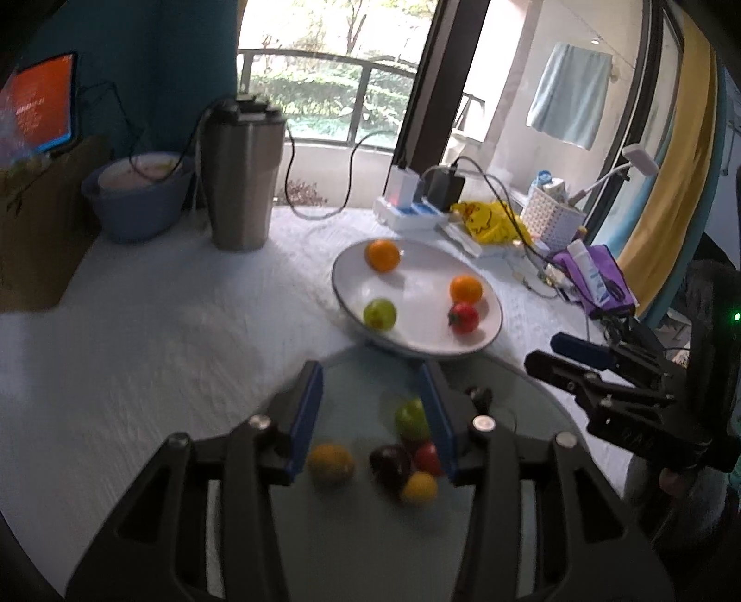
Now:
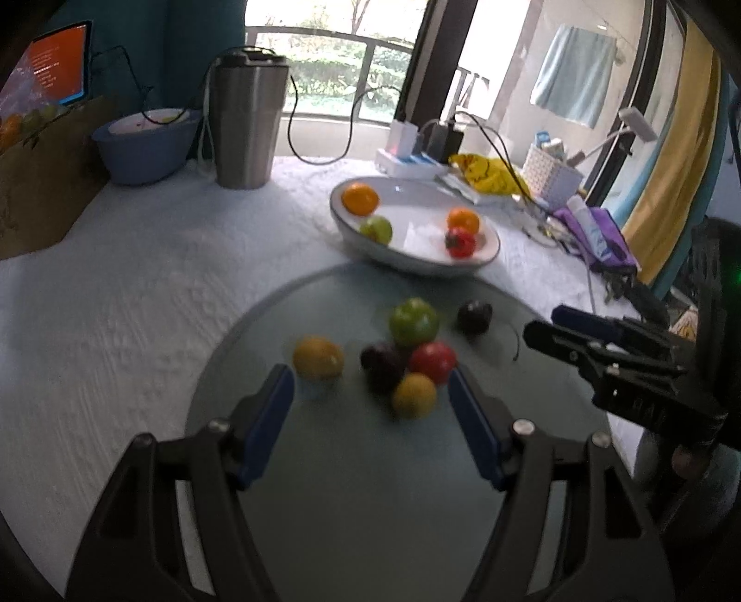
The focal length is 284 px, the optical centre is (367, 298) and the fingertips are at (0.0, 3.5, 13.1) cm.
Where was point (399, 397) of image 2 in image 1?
[405, 494]
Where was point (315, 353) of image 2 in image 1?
[328, 460]
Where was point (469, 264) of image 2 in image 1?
[472, 352]
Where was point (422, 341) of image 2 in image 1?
[426, 440]
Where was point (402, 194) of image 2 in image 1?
[405, 258]
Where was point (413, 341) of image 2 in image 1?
[417, 439]
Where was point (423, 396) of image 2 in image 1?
[426, 490]
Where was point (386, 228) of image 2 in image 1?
[390, 310]
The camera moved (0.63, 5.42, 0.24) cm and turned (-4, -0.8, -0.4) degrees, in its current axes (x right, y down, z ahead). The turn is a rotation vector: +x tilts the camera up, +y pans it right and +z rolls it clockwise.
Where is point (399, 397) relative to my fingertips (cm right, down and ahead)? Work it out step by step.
Same point in image 1: (405, 494)
Lens distortion: too large to triangulate
Estimated depth ≈ 14.1 cm
Right of the camera ≈ 1.7 cm
Down from the camera ≈ 5.1 cm
From the fingertips = (right, down, depth) − fingertips = (1.7, 5.1, 14.1) − (0.0, 3.5, 13.1) = (1.7, 1.6, 1.0) cm
Between the fingers? no
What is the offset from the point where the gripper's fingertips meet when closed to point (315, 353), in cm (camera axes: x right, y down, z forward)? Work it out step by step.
Same point in image 1: (328, 460)
Lens distortion: too large to triangulate
Estimated depth ≈ 14.1 cm
Right of the camera = (x − centre x) × depth / focal length = (315 − 367) × 14.1 / 284 = -2.6 cm
Down from the camera = (y − centre y) × depth / focal length = (353 − 298) × 14.1 / 284 = 2.7 cm
From the fingertips = (right, down, depth) − fingertips = (-2.6, 2.7, 14.1) − (0.0, 3.5, 13.1) = (-2.6, -0.8, 1.0) cm
Between the fingers? maybe
